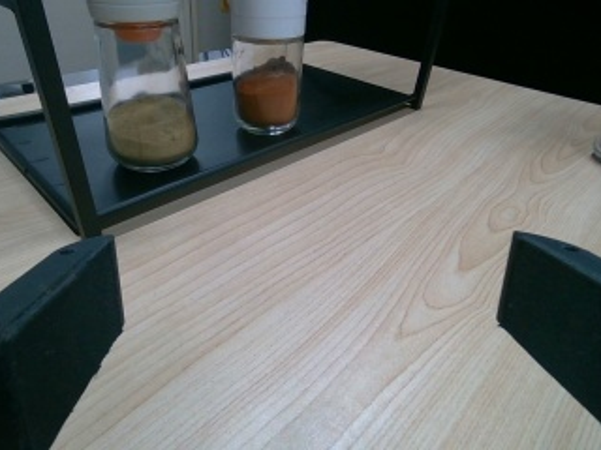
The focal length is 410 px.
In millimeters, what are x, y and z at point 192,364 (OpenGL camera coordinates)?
(-51, -66, -189)

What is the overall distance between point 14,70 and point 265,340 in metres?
1.641

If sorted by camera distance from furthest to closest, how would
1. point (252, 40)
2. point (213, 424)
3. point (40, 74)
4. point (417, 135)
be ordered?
point (417, 135) > point (252, 40) > point (40, 74) > point (213, 424)

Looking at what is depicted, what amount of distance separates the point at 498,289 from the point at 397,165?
16.2cm

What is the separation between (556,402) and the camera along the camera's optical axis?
196mm

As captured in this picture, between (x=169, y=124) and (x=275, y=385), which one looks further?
(x=169, y=124)

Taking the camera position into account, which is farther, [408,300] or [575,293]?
[408,300]

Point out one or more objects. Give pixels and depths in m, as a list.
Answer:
- black rack (226, 141): 0.370 m

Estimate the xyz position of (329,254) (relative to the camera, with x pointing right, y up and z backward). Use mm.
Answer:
(18, -19, -270)

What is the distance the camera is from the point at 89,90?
1.578 ft

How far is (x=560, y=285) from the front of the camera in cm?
8.5

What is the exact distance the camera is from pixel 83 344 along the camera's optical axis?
75 millimetres

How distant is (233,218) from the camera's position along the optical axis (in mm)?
293

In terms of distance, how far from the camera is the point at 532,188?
0.370 metres

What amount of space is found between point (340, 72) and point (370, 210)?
1.233 feet

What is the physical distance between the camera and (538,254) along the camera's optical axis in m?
0.089

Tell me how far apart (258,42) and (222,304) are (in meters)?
0.235

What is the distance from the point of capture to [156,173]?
31.8 centimetres
